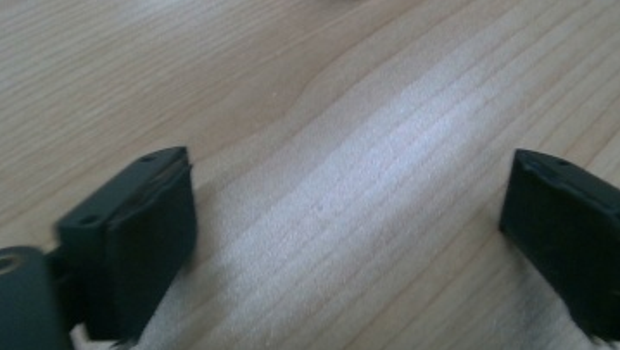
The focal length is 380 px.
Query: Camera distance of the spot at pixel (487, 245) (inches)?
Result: 4.0 in
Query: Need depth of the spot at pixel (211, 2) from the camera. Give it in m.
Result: 0.135 m
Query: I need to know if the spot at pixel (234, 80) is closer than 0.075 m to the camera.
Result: Nope
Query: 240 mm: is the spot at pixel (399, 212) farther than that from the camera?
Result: Nope
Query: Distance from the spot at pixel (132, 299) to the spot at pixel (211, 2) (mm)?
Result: 107 mm
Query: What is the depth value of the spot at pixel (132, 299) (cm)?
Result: 7.0 cm
